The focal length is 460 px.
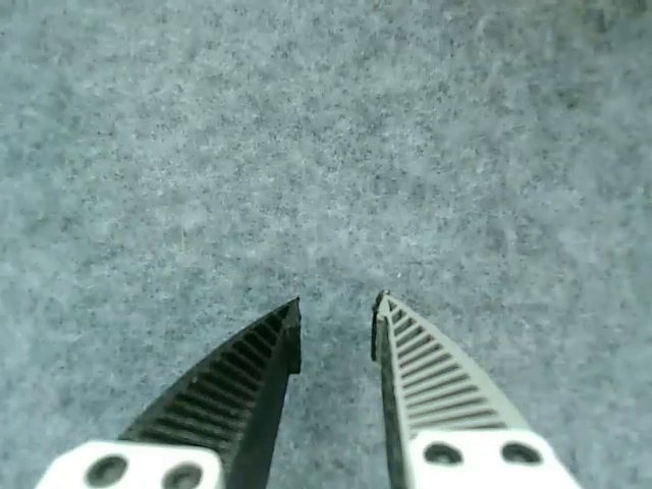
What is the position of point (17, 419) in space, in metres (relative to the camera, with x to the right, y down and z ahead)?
(-0.095, 0.054, 0.142)

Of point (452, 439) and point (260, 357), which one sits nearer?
point (452, 439)

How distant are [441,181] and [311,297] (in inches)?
1.96

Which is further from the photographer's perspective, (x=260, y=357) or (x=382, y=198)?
(x=382, y=198)

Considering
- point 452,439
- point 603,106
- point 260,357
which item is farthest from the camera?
point 603,106

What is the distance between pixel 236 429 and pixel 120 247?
80 millimetres

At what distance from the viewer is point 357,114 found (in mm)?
134

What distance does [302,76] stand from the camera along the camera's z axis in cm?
13.7

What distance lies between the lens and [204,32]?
0.463 feet

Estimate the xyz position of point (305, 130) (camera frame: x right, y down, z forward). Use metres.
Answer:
(-0.006, -0.033, 0.136)

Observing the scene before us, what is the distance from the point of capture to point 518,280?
0.415 ft

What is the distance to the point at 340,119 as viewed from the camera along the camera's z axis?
0.135m

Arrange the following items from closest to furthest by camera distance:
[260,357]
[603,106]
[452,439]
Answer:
1. [452,439]
2. [260,357]
3. [603,106]

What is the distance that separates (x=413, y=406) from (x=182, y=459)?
42 mm

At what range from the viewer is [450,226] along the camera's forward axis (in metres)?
0.129

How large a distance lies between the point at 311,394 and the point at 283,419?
0.011 metres

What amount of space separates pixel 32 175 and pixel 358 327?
0.112 m

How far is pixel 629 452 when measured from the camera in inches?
4.76

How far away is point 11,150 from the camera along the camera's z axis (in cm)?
14.7

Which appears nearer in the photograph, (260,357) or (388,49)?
(260,357)

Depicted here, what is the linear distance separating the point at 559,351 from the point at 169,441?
0.100m

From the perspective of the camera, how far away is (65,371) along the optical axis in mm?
141

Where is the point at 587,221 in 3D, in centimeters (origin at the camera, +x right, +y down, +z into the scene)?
(7.1, -0.6, 12.5)
